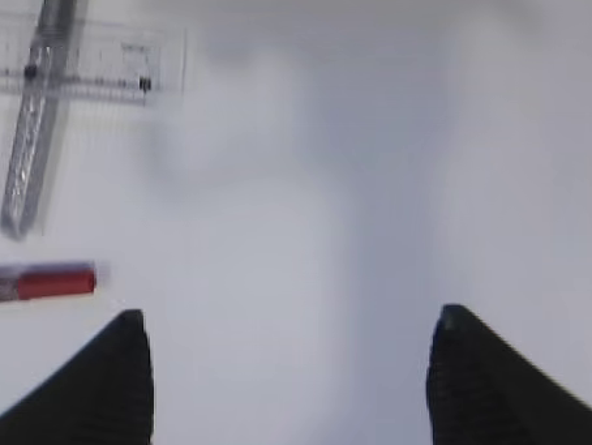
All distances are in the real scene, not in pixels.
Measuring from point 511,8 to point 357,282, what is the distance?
148 mm

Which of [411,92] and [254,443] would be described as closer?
[411,92]

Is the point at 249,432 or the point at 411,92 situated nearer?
the point at 411,92

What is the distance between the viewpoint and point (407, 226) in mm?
313

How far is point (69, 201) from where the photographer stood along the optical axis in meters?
0.31

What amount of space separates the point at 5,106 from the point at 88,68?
1.73 inches

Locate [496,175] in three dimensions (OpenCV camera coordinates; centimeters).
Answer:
(9.6, -2.3, 30.8)

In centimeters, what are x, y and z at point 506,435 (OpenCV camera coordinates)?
(2.8, 2.8, 8.6)

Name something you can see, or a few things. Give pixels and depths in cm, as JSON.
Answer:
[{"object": "ruler", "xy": [108, 67], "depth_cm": 29.2}]

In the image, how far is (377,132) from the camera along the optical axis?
30.3 cm

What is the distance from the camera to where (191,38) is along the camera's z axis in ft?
0.96

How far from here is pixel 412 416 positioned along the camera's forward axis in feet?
1.09

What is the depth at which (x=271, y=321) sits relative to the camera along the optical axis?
32.1 cm

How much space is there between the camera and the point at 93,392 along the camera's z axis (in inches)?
3.48

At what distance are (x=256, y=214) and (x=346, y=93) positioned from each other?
0.07 meters

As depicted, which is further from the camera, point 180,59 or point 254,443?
point 254,443

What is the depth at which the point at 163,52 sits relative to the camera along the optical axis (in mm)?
293

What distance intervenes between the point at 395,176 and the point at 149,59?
0.13 metres
